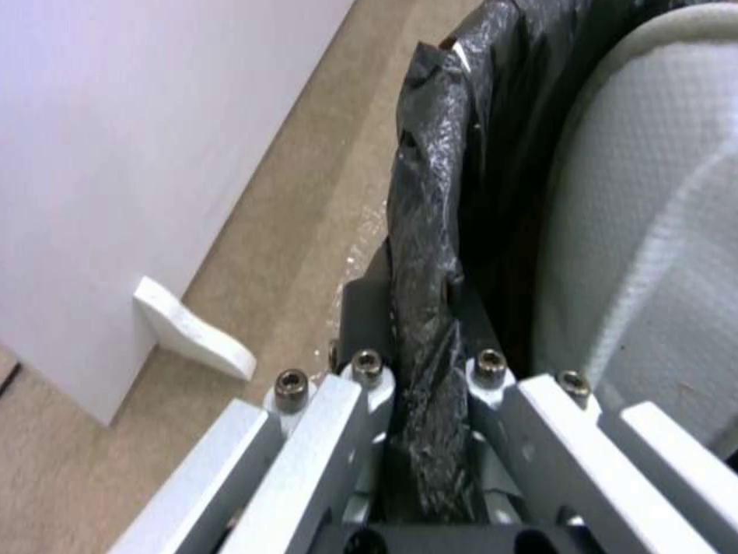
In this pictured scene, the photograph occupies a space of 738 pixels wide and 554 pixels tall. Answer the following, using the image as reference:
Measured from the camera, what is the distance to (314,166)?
28.51 inches

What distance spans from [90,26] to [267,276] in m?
0.329

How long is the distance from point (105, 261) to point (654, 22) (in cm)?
49.2

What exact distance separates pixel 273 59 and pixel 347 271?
0.309 meters

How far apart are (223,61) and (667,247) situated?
0.556 m

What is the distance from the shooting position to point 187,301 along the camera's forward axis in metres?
0.585

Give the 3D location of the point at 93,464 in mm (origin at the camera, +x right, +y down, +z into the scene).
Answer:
(-345, 177, 478)

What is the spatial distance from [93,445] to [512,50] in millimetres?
582

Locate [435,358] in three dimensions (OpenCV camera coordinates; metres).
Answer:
(0.017, 0.016, 0.098)

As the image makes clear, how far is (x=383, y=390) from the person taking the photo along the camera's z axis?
95 millimetres

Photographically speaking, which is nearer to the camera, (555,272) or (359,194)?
(555,272)

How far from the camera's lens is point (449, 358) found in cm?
9.7

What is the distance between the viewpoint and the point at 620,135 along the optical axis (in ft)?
0.456

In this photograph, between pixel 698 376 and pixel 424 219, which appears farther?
pixel 698 376

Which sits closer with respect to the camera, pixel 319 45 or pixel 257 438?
pixel 257 438

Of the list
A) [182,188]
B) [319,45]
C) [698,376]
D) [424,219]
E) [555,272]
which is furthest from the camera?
[319,45]

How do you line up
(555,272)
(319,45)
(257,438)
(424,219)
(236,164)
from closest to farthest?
(257,438)
(424,219)
(555,272)
(236,164)
(319,45)

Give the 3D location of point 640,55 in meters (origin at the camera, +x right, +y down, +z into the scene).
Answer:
(0.097, -0.059, 0.136)

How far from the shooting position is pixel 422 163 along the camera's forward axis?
0.111 meters

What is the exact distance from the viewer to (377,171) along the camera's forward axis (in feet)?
2.389

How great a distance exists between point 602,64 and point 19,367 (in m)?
0.705

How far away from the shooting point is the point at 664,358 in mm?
139

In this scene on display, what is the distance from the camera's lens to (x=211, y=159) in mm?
561
